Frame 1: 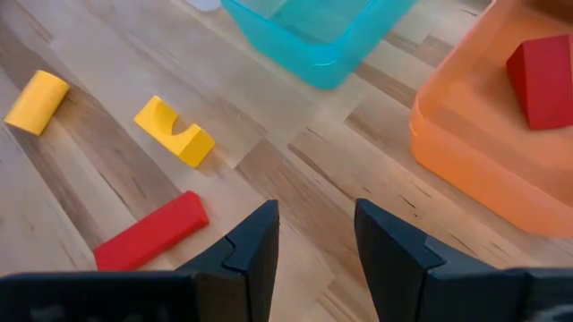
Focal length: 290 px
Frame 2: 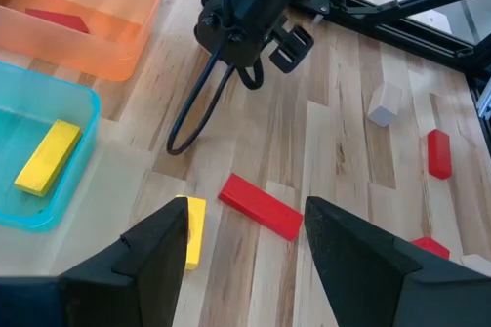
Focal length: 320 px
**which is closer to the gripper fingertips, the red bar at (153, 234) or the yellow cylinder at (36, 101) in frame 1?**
red bar

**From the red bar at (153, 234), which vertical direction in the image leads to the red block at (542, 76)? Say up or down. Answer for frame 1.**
up

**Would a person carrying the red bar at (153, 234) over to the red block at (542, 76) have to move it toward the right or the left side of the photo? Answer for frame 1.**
right

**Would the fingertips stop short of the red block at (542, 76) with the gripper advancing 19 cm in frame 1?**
no

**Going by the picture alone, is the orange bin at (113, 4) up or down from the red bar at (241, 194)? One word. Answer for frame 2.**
up

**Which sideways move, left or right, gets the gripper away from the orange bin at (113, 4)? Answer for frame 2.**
right

